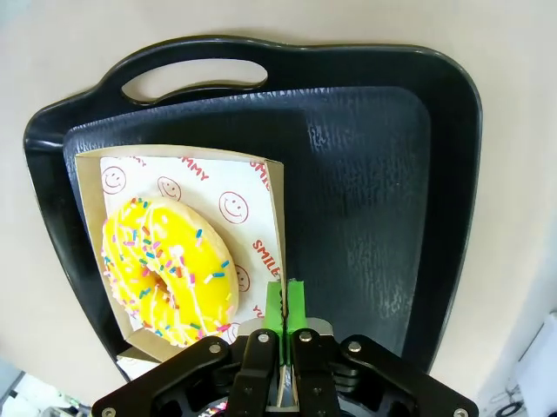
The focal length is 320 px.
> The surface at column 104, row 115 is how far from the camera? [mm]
174 mm.
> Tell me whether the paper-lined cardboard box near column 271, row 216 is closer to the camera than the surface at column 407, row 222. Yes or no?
yes
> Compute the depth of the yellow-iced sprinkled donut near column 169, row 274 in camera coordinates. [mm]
Looks like 152 mm.
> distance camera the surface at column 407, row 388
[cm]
It's roughly 7.8 cm from the lens.
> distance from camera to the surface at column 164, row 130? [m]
About 0.177 m from the camera.
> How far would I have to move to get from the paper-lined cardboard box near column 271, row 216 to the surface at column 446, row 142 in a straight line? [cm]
It comes to 9.7 cm.
